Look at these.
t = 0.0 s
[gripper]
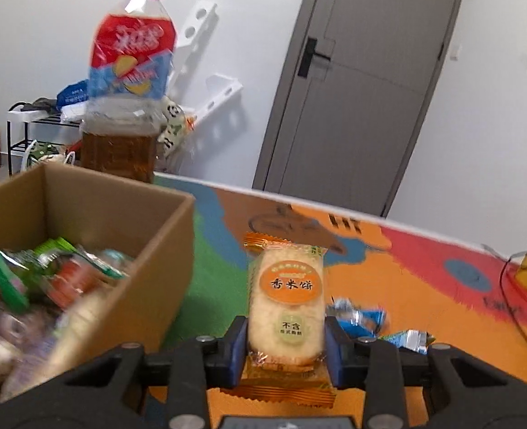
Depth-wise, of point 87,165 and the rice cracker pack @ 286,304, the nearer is the rice cracker pack @ 286,304.
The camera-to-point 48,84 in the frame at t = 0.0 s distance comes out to 171.6 centimetres.
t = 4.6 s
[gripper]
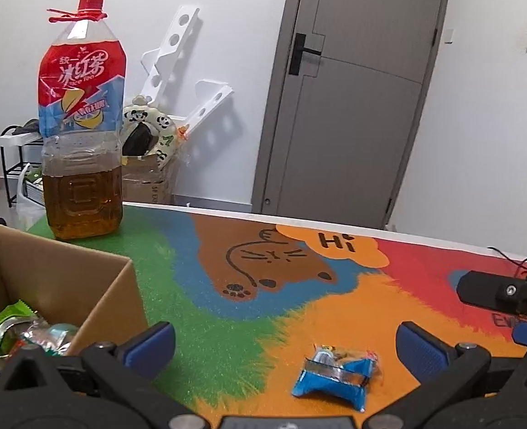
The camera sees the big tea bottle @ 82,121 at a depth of 32.8 centimetres.
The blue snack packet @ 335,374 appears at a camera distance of 23.1 centimetres.
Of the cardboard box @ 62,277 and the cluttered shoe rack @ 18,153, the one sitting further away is the cluttered shoe rack.
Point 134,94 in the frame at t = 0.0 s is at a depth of 37.3 centimetres.
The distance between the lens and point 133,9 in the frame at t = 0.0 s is 33.2 centimetres.
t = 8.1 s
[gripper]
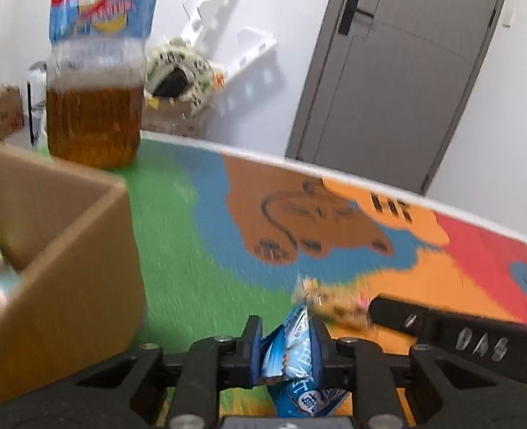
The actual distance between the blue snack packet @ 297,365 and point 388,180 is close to 192.6 centimetres.
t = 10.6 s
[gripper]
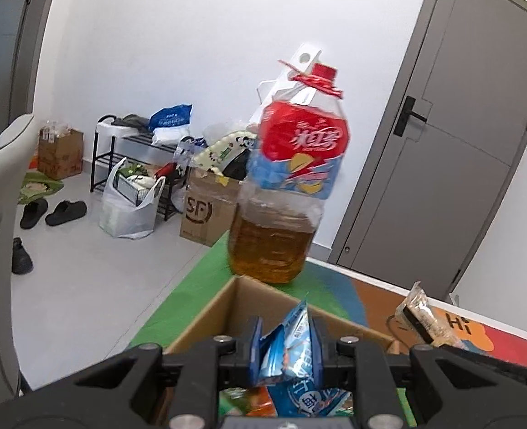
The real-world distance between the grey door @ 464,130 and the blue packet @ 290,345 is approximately 192.5 centimetres.
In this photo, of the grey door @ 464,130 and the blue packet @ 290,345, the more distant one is the grey door.
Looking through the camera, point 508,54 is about 138.2 centimetres away.
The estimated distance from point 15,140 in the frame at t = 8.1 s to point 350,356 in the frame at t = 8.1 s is 241.3 centimetres.
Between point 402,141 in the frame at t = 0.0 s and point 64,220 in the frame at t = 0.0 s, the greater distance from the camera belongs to point 402,141 in the frame at t = 0.0 s.
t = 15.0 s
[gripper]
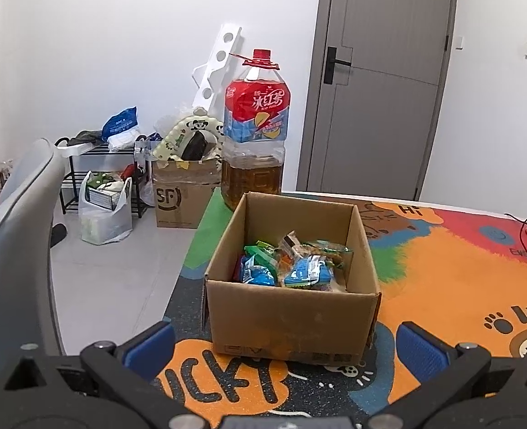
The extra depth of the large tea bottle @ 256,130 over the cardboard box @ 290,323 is 27.5 centimetres.
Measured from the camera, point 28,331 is 36.1 centimetres away.
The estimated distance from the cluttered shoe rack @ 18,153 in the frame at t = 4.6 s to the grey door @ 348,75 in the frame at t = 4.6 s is 208.3 centimetres.
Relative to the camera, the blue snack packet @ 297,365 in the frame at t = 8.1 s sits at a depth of 11.2 centimetres.
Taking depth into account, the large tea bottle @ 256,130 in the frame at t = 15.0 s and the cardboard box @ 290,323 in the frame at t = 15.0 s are 36.4 centimetres apart.
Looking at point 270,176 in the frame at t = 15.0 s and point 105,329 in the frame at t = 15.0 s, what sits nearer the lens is point 270,176 in the frame at t = 15.0 s.
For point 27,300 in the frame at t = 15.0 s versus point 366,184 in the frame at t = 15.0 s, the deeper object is point 366,184 in the frame at t = 15.0 s.
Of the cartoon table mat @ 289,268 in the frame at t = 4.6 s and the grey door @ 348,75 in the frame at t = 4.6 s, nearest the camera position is the cartoon table mat.
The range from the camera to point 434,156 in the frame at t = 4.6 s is 156.6 centimetres.
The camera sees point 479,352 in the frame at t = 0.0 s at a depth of 29.9 centimetres.
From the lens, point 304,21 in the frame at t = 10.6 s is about 162.9 centimetres away.
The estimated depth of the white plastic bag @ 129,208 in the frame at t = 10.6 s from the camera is 165.4 centimetres.
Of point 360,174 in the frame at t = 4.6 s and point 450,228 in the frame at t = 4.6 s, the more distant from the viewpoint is point 360,174 in the frame at t = 4.6 s.
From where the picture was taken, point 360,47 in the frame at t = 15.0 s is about 180.8 centimetres away.
